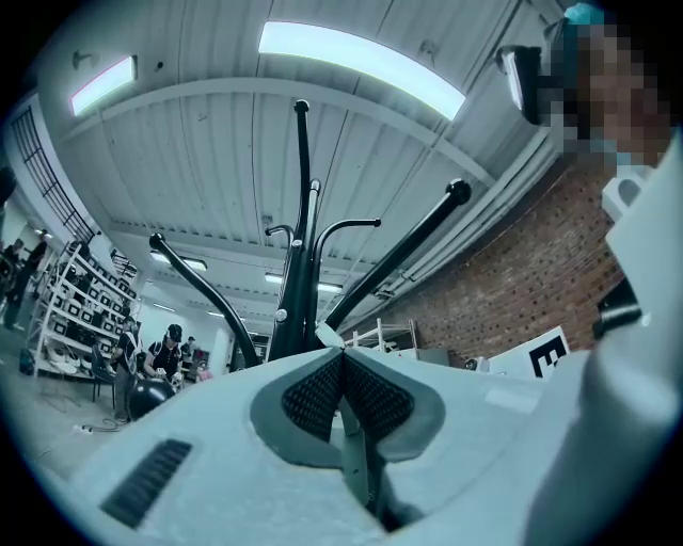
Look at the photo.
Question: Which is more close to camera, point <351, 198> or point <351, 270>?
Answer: The nearer one is point <351, 198>.

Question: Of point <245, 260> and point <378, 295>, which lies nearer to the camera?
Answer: Pretty sure it's point <245, 260>.

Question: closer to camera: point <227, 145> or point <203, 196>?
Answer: Point <227, 145> is closest.

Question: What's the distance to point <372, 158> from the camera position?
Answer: Close to 4.2 feet.

